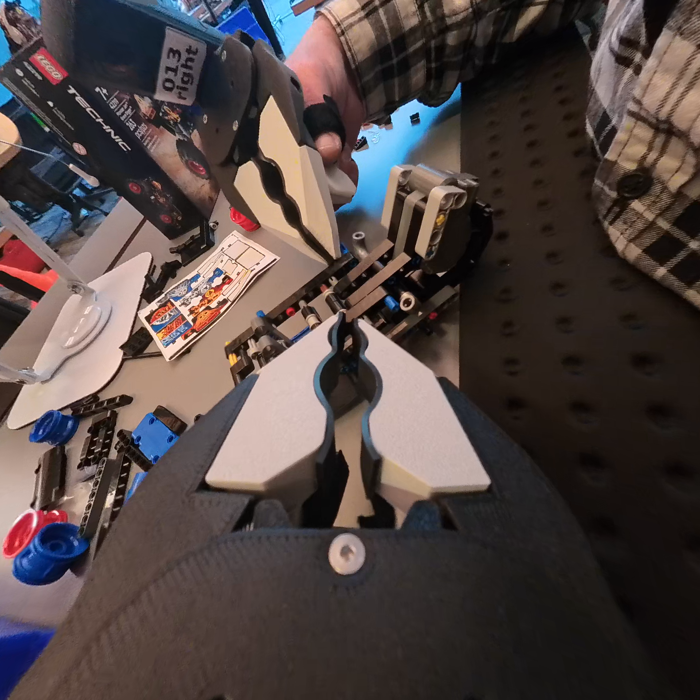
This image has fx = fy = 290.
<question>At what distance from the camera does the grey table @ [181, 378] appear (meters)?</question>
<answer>0.260</answer>
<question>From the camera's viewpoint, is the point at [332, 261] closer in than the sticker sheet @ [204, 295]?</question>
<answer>Yes</answer>
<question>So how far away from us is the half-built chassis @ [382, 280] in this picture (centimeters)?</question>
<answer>15.2</answer>
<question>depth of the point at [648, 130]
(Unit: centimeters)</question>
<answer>11.6</answer>
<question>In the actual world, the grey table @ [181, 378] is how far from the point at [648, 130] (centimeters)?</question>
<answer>32.3</answer>
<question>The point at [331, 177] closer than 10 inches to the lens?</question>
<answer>Yes</answer>
